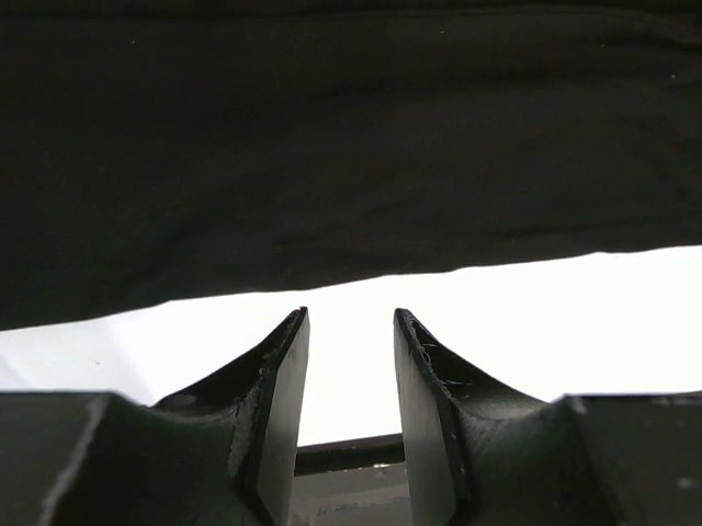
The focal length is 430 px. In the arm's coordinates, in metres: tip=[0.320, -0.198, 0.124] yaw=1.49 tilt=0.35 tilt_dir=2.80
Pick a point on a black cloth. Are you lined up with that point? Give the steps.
Black cloth: at (189, 158)
Going straight down, the gripper lands at: (333, 199)
Gap right in the picture ≈ -0.074 m
Gap up in the picture ≈ 0.027 m
Picture right, in the arm's axes = (cos(yaw), sin(yaw)) = (cos(1.49), sin(1.49)) = (0.081, 0.997)
Picture up, in the arm's axes = (-sin(yaw), cos(yaw)) = (-0.997, 0.081)
Move = gap right × picture right + gap up × picture up = -0.074 × (0.081, 0.997) + 0.027 × (-0.997, 0.081) = (-0.033, -0.072) m
Target = tip + move = (0.320, -0.198) + (-0.033, -0.072) = (0.287, -0.270) m
Distance to move = √((-0.033)² + (-0.072)²) = 0.079 m
Lined up (within 0.02 m)? 0.079 ≥ 0.02, so no
